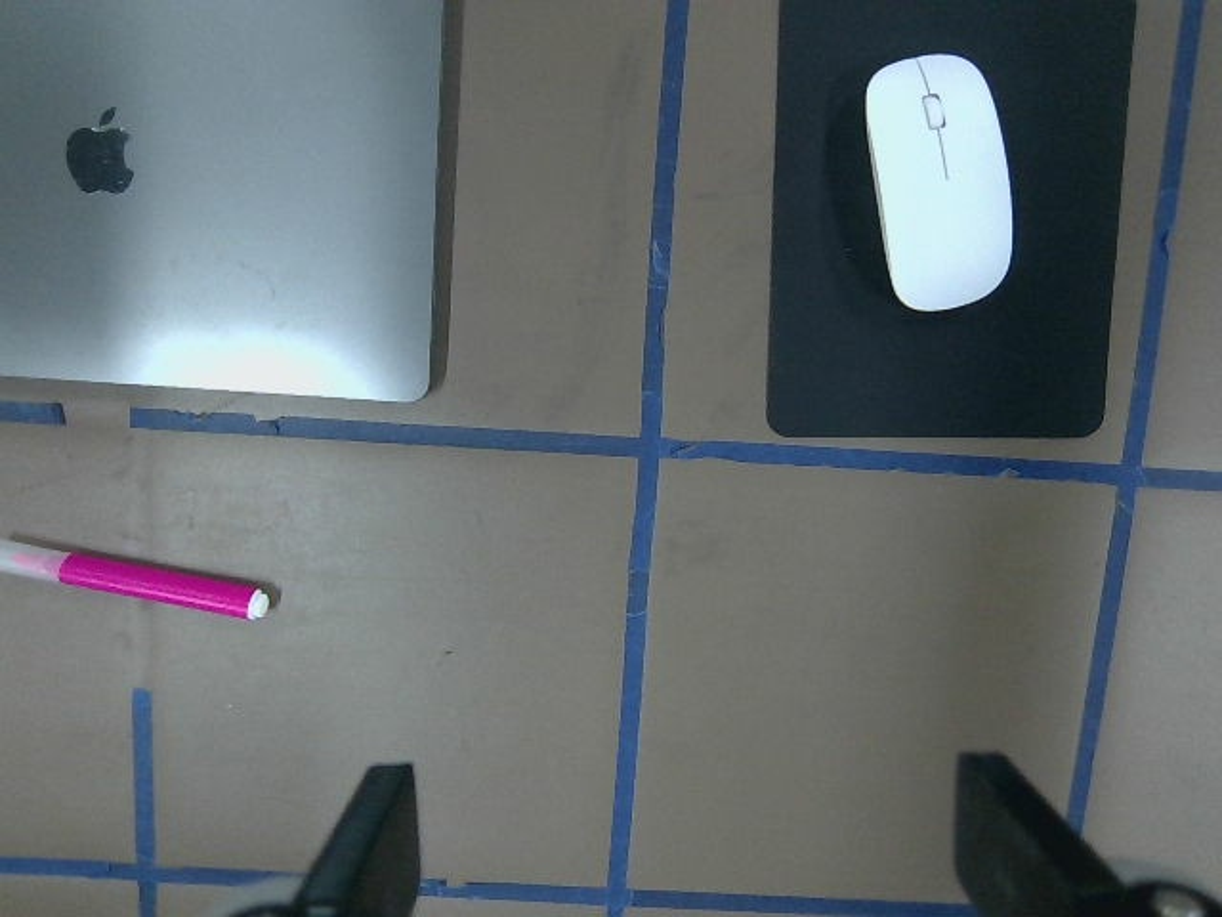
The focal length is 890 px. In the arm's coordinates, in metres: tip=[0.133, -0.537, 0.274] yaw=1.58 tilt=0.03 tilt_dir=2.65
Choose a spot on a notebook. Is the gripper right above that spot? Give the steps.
Notebook: pixel (230, 191)
Going straight down, the gripper lands at: (632, 528)
Offset right in the picture ≈ -0.182 m
Offset up in the picture ≈ 0.163 m
Picture right, in the arm's axes = (cos(yaw), sin(yaw)) = (cos(1.58), sin(1.58)) = (-0.009, 1.000)
Picture up, in the arm's axes = (-sin(yaw), cos(yaw)) = (-1.000, -0.009)
Move = offset right · picture right + offset up · picture up = -0.182 · (-0.009, 1.000) + 0.163 · (-1.000, -0.009) = (-0.161, -0.183) m
Target = tip + move = (0.133, -0.537) + (-0.161, -0.183) = (-0.028, -0.720) m
Length of the move = √((-0.161)² + (-0.183)²) = 0.244 m
Lined up (within 0.02 m)? 0.244 ≥ 0.02, so no
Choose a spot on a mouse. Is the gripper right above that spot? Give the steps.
Mouse: pixel (938, 180)
Going straight down, the gripper lands at: (632, 528)
Offset right in the picture ≈ 0.136 m
Offset up in the picture ≈ 0.157 m
Picture right, in the arm's axes = (cos(yaw), sin(yaw)) = (cos(1.58), sin(1.58)) = (-0.009, 1.000)
Picture up, in the arm's axes = (-sin(yaw), cos(yaw)) = (-1.000, -0.009)
Move = offset right · picture right + offset up · picture up = 0.136 · (-0.009, 1.000) + 0.157 · (-1.000, -0.009) = (-0.158, 0.135) m
Target = tip + move = (0.133, -0.537) + (-0.158, 0.135) = (-0.025, -0.402) m
Length of the move = √((-0.158)² + 0.135²) = 0.208 m
Lined up (within 0.02 m)? 0.208 ≥ 0.02, so no
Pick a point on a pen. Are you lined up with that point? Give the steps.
Pen: pixel (142, 574)
Going straight down, the gripper lands at: (632, 528)
Offset right in the picture ≈ -0.238 m
Offset up in the picture ≈ -0.015 m
Picture right, in the arm's axes = (cos(yaw), sin(yaw)) = (cos(1.58), sin(1.58)) = (-0.009, 1.000)
Picture up, in the arm's axes = (-sin(yaw), cos(yaw)) = (-1.000, -0.009)
Move = offset right · picture right + offset up · picture up = -0.238 · (-0.009, 1.000) + (-0.015) · (-1.000, -0.009) = (0.017, -0.238) m
Target = tip + move = (0.133, -0.537) + (0.017, -0.238) = (0.150, -0.775) m
Length of the move = √(0.017² + (-0.238)²) = 0.239 m
Lined up (within 0.02 m)? 0.239 ≥ 0.02, so no
